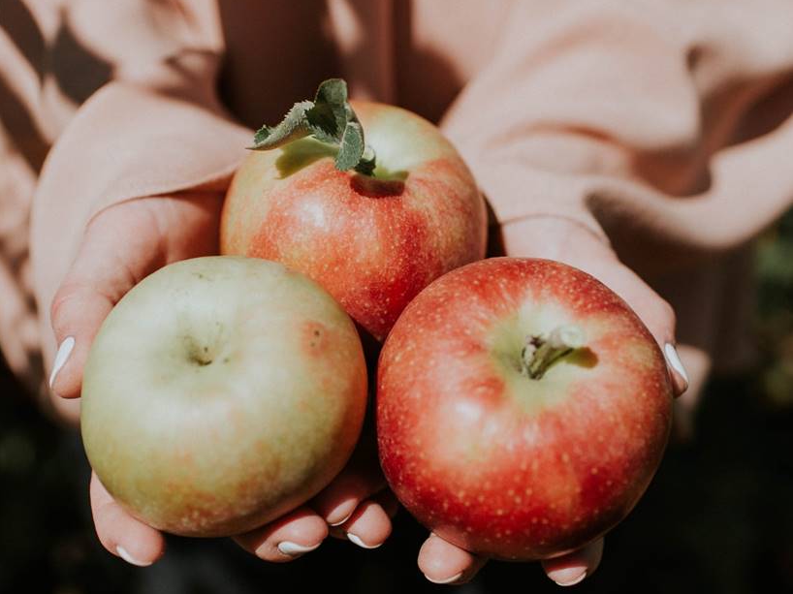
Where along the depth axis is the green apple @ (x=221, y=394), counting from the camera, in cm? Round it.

37

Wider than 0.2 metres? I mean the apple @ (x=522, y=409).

Nope.

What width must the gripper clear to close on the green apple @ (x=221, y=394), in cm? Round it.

7

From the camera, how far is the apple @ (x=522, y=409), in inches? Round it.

15

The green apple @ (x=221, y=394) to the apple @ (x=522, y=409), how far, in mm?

76

